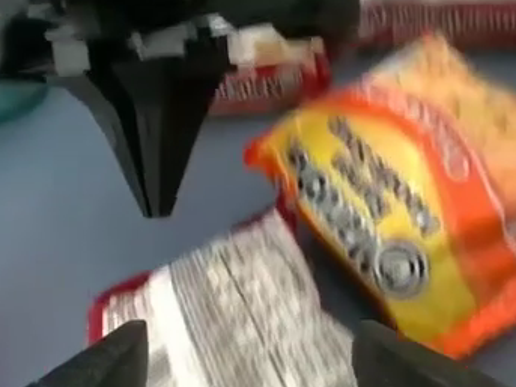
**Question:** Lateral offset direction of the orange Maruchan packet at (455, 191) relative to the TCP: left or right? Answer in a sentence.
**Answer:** Relative to the end effector, the orange Maruchan packet at (455, 191) falls on the right.

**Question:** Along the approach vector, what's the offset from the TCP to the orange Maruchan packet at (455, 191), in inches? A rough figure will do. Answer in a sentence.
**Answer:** The fingertips would draw even with the orange Maruchan packet at (455, 191) after a forward move of 3 inches.

